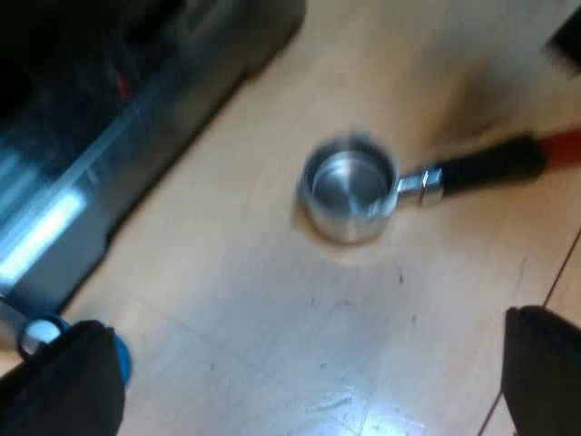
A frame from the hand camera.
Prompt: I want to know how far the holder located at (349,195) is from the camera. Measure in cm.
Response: about 33.9 centimeters

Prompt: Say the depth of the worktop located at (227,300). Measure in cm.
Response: about 32.3 centimeters

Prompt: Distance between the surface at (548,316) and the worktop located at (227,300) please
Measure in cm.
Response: about 23.3 centimeters

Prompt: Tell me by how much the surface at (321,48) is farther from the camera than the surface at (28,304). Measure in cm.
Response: about 10.2 centimeters

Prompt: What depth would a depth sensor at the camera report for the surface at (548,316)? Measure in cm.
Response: about 10.9 centimeters

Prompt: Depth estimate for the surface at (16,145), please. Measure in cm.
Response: about 30.0 centimeters

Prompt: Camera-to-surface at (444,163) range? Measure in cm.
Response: about 35.4 centimeters

